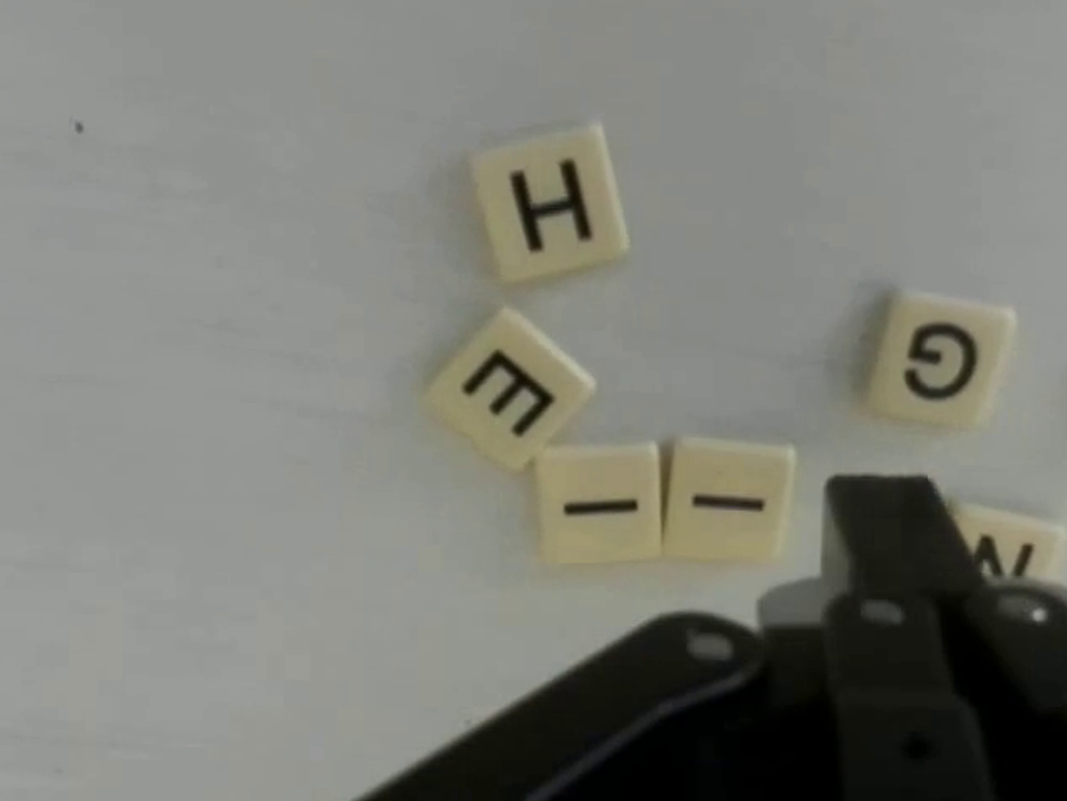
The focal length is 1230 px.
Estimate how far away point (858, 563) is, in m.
0.14
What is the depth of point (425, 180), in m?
0.17
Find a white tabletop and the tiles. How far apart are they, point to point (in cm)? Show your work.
White tabletop: pixel (5, 667), depth ≈ 19.4 cm
Tiles: pixel (942, 360), depth ≈ 18.5 cm
Difference across the image ≈ 15.3 cm
Depth difference = 19.4 - 18.5 = 0.9 cm
Total distance = sqrt(difference across the image^2 + depth difference^2) = sqrt(15.3^2 + 0.9^2) = 15.3 cm
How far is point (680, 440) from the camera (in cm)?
18.7
